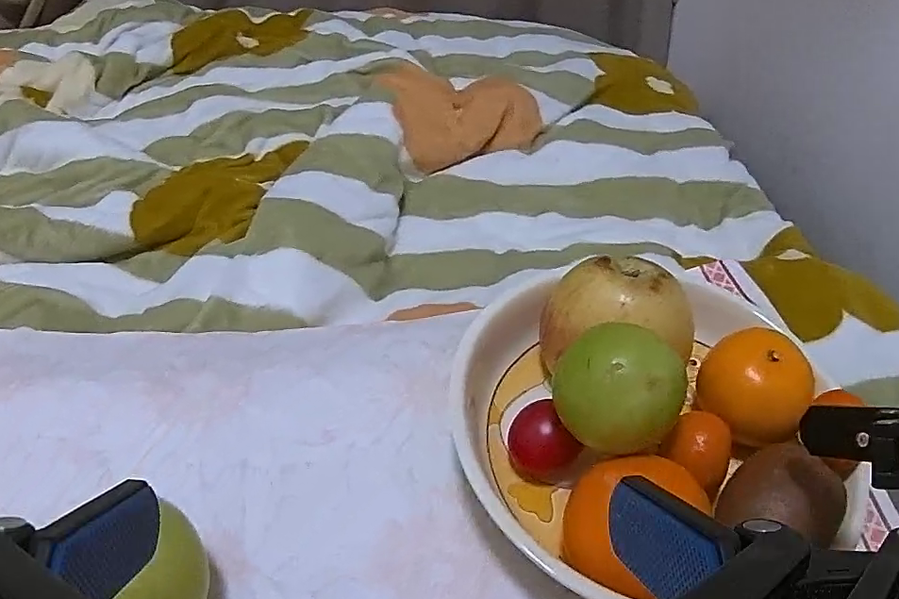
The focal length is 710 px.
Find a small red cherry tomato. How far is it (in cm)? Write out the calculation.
Location: (542, 444)
Edges: (518, 413), (558, 471)
Span in the image = sqrt((558 - 518)^2 + (471 - 413)^2) = 70 px
Actual span: about 2.9 cm
Depth = focal length * actual span / span in the image = 710 * 2.9 / 70 = 29.4 cm
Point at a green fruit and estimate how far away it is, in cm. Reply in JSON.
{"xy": [616, 385], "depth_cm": 24.6}
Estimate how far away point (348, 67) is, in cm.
96.1
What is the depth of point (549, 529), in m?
0.275
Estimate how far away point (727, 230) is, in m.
0.744
